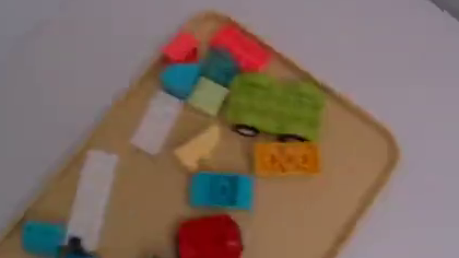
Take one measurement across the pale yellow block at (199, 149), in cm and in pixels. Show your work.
Physical span ≈ 4.3 cm
Edge pixels: (182, 162), (219, 137)
Span in pixels = √((219 - 182)² + (162 - 137)²) = 45 px
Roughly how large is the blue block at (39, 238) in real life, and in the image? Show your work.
Physical span ≈ 3.8 cm
Edge pixels: (21, 236), (64, 241)
Span in pixels = √((64 - 21)² + (241 - 236)²) = 43 px
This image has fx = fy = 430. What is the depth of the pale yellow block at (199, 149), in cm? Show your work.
Distance = focal length · physical span / span in pixels = 430 · 4.3 / 45 = 41.1 cm
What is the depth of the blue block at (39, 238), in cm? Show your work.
Distance = focal length · physical span / span in pixels = 430 · 3.8 / 43 = 38.0 cm
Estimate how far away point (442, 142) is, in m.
0.454
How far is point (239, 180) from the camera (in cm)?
41.3
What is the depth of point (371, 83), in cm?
46.8
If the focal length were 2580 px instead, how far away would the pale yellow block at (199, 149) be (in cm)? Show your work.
Distance = focal length · physical span / span in pixels = 2580 · 4.3 / 45 = 246.5 cm
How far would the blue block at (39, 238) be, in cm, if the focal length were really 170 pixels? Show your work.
Distance = focal length · physical span / span in pixels = 170 · 3.8 / 43 = 15.0 cm
